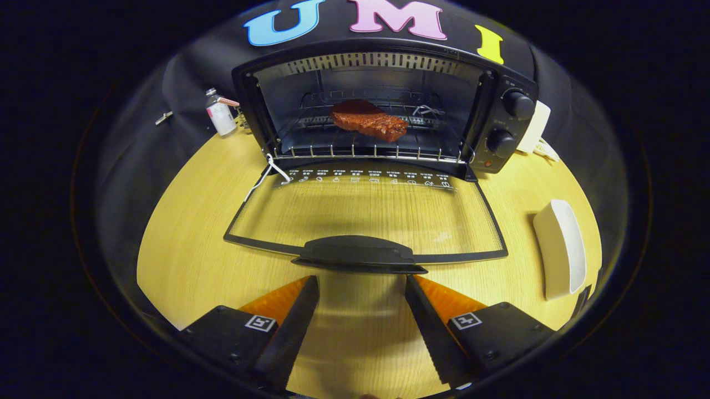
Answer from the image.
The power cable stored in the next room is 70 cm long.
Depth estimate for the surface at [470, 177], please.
around 0.177 m
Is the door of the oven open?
Yes, the door of the oven is open.
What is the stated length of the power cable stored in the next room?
70 cm
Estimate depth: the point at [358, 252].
around 0.123 m
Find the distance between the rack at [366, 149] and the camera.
around 0.190 m
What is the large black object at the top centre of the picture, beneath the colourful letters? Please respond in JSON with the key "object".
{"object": "toaster oven"}
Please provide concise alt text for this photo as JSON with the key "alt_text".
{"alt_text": "Fisheye view of a two-fingered gripper facing an appliance with a reddish-brown item inside, on a light wood-coloured table."}
